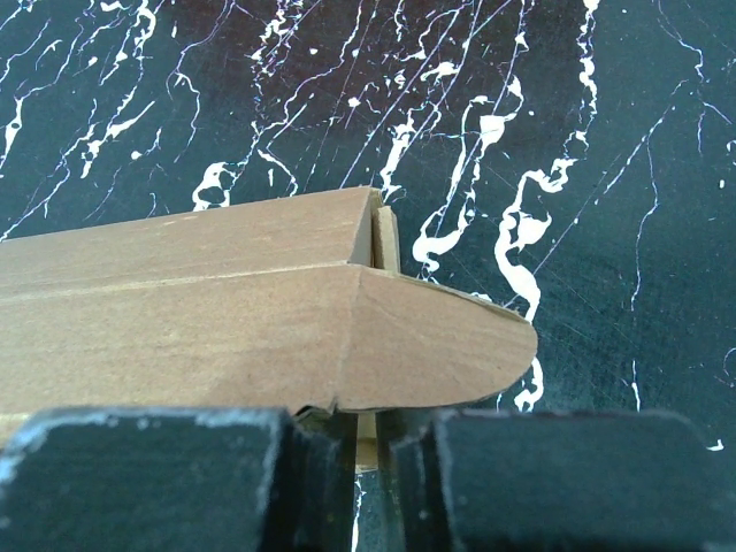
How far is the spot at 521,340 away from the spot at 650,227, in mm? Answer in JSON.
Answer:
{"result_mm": 158}
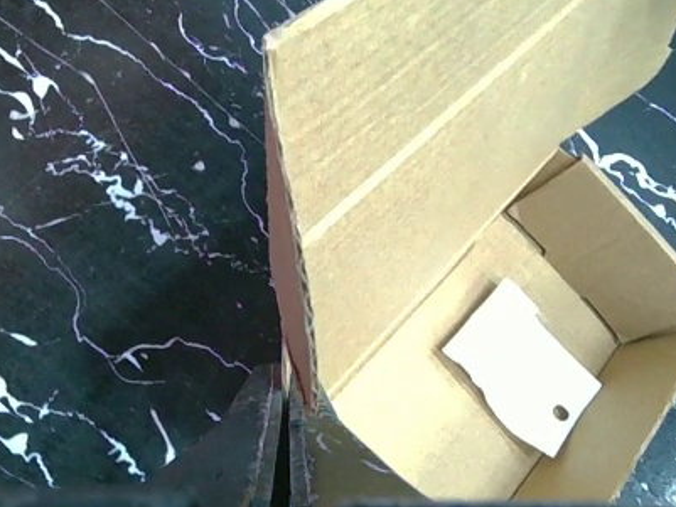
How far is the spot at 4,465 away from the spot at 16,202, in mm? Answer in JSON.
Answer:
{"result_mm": 103}
